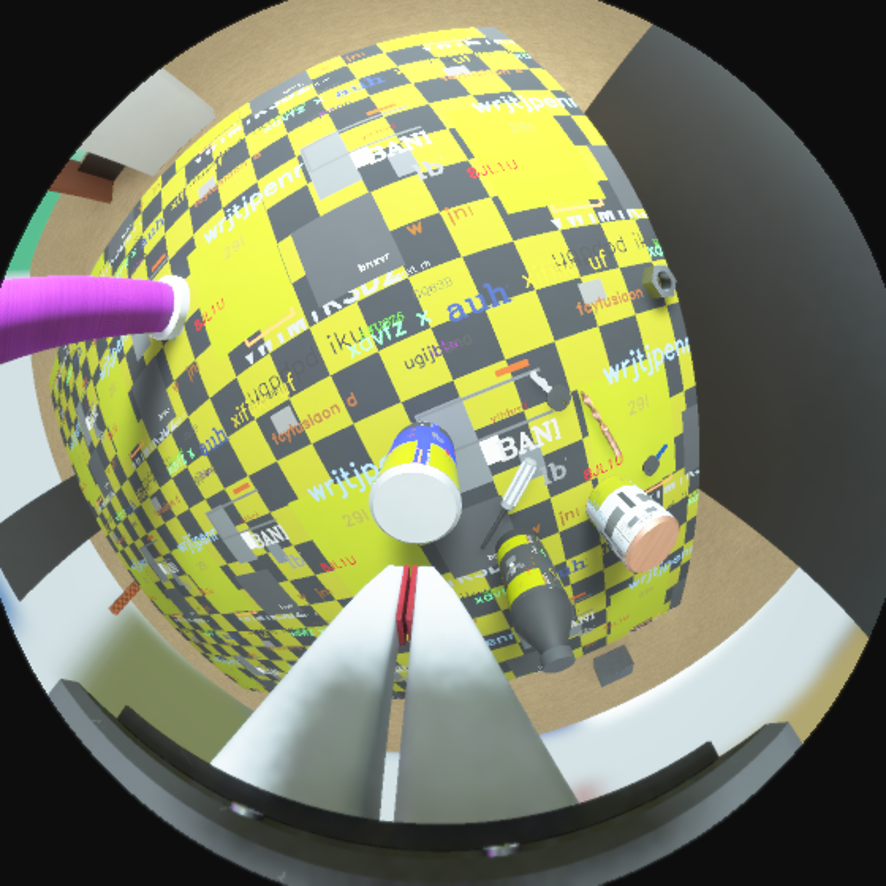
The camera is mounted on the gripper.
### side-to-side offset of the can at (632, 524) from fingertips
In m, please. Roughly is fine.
Right by 0.20 m

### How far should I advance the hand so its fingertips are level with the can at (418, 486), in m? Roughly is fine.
Approx. 0.10 m

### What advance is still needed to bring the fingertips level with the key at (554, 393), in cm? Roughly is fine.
Approx. 22 cm

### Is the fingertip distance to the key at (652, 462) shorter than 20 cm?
No

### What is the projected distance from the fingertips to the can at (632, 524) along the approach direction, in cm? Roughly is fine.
Approx. 14 cm

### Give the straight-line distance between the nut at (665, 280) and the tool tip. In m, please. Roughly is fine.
Approx. 0.40 m

